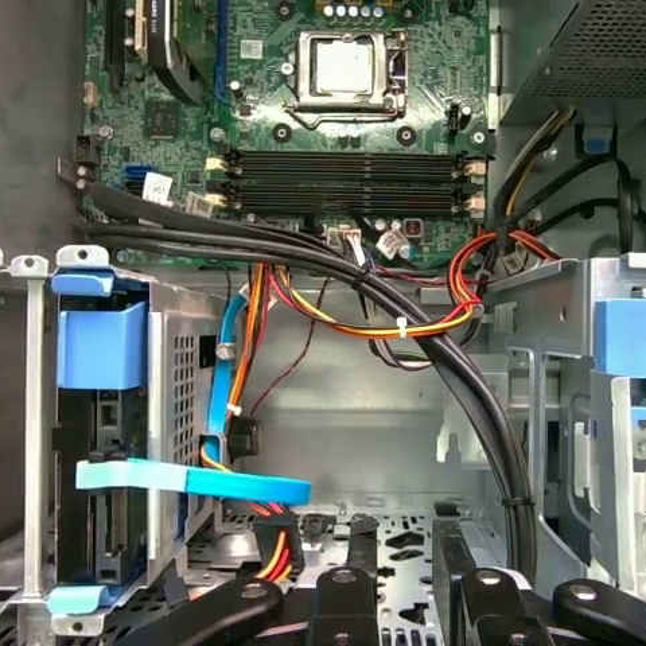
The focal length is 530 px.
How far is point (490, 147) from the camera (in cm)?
32.9
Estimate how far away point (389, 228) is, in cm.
31.2
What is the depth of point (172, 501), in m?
0.20
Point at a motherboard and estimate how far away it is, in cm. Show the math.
Pixel: (326, 117)
Edges: (84, 133), (489, 133)
Size in pixels = 489 − 84 = 405 px
True size ≈ 24.4 cm
Distance from the camera = focal length × true size ÷ size in pixels = 530 × 24.4 ÷ 405 = 31.9 cm
